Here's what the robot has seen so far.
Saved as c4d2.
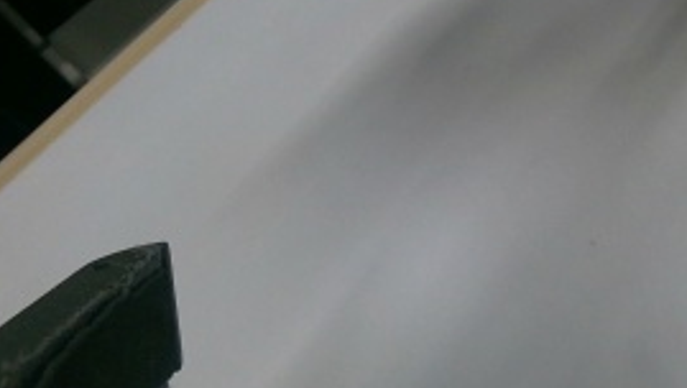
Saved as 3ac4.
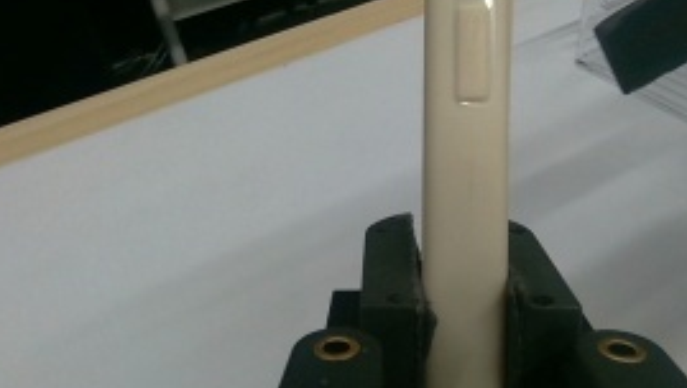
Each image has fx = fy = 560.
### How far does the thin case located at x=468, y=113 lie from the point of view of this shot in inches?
3.1 inches.

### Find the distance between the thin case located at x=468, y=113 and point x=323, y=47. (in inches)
15.6 inches.

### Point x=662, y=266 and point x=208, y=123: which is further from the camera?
Point x=208, y=123.

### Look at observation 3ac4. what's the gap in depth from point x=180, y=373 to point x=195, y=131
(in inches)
5.2 inches.

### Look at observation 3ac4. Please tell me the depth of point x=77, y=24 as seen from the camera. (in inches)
53.2 inches.

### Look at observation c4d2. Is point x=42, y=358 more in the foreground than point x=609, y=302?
Yep.

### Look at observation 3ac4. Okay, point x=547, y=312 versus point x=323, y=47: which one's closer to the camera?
Point x=547, y=312.

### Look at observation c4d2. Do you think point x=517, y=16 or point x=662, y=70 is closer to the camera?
Point x=662, y=70.

